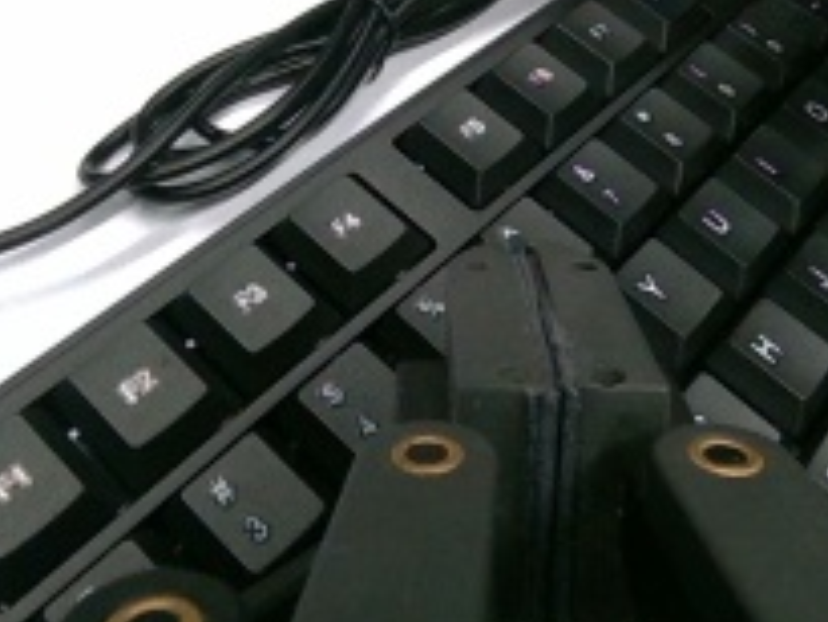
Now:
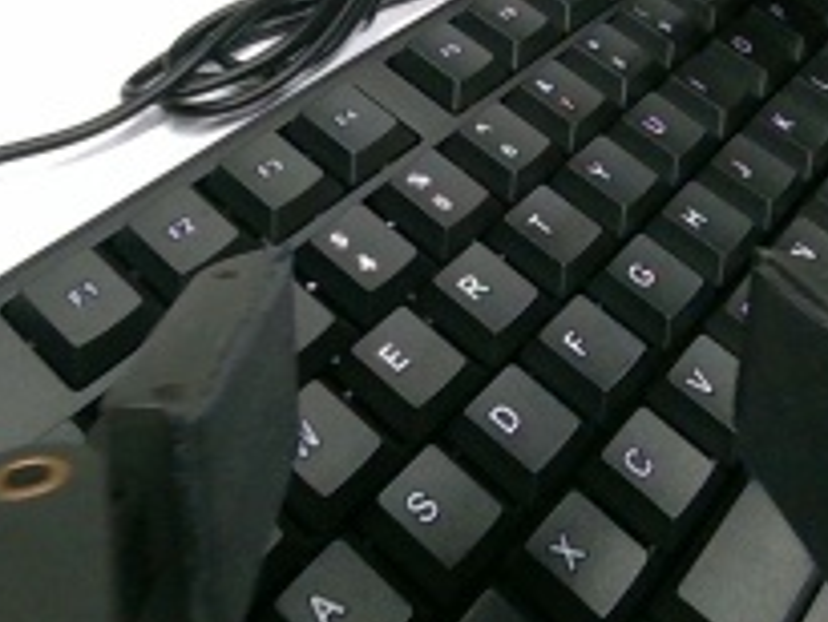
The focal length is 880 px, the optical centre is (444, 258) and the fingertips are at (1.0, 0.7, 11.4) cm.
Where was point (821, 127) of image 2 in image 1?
out of view
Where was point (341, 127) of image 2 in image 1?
[338, 237]
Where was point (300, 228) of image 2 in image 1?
[282, 377]
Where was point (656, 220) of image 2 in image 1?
[719, 350]
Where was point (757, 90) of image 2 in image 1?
out of view
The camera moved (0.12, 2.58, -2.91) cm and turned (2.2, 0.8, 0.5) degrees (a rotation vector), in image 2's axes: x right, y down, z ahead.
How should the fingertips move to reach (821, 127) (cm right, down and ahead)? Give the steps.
In image 1: out of view, so can't triangulate
Depth by eye ≈ 18.4 cm
Right of the camera = (x - centre x) * depth / focal length = (821 - 444) * 18.4 / 880 = 7.9 cm
Down from the camera = (y - centre y) * depth / focal length = (127 - 258) * 18.4 / 880 = -2.7 cm
From the fingertips = (right, down, depth) - fingertips = (7.9, -2.7, 18.4) - (1.0, 0.7, 11.4) = (6.9, -3.4, 7.0) cm
Between the fingers? no
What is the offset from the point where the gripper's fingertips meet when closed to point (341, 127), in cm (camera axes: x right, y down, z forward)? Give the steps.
In image 1: (338, 237)
Lens distortion: small
With the camera's turn undone = (338, 237) rotated by (-2.2, -0.8, -0.5) degrees = (325, 272)
Disparity in y = 272 - 127 = 145 px
Pixels from centre = 272 - 258 = 14 px
Depth = (focal length * move down - pixels from centre * move ahead) / disparity = (880 * 2.58 - 14 * (-2.91)) / 145 = (2270.4 - (-40.74)) / 145 = 2311.14 / 145 = 15.9 cm
Right of the camera = (x - centre x) * depth / focal length = (341 - 444) * 15.9 / 880 = -1.9 cm
Down from the camera = (y - centre y) * depth / focal length = (127 - 258) * 15.9 / 880 = -2.4 cm
From the fingertips = (right, down, depth) - fingertips = (-1.9, -2.4, 15.9) - (1.0, 0.7, 11.4) = (-2.9, -3.1, 4.5) cm
Between the fingers? no
